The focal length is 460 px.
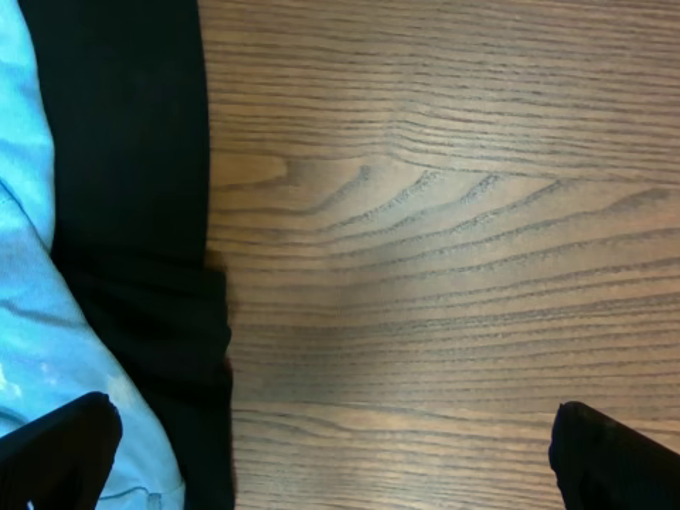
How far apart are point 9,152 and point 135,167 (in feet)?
0.18

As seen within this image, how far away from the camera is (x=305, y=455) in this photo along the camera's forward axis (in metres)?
0.24

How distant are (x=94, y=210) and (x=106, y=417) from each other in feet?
0.48

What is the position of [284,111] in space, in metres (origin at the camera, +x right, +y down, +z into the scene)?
(-0.027, -0.068, 0.219)

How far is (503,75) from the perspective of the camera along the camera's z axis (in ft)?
0.72

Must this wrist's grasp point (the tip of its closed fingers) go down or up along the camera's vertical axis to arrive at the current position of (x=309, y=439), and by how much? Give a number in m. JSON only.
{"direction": "down", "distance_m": 0.062}

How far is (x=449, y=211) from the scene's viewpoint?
0.23m

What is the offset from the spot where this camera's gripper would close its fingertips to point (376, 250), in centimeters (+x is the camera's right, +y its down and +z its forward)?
(2.0, -3.6, 13.2)

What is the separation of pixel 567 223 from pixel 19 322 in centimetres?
25.6

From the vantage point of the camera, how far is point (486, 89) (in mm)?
219

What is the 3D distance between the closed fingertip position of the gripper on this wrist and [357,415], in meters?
0.15

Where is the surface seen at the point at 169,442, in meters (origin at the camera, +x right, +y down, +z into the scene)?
(-0.082, 0.091, 0.220)

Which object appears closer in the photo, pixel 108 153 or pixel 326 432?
pixel 108 153

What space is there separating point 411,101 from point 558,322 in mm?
132

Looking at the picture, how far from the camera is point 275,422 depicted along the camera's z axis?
0.774 feet

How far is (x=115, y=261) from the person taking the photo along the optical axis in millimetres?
212

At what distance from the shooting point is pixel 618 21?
8.51 inches

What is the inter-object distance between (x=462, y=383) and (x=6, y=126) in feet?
0.81

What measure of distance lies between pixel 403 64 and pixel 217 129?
93 millimetres

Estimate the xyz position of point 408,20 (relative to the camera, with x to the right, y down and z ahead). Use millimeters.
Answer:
(32, -110, 215)

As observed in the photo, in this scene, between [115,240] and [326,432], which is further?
[326,432]

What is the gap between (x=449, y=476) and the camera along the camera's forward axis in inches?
9.47

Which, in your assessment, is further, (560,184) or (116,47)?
(560,184)

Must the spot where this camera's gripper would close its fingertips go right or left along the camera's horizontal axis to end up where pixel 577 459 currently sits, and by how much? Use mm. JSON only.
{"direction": "right", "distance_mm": 46}

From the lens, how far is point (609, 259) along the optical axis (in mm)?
229
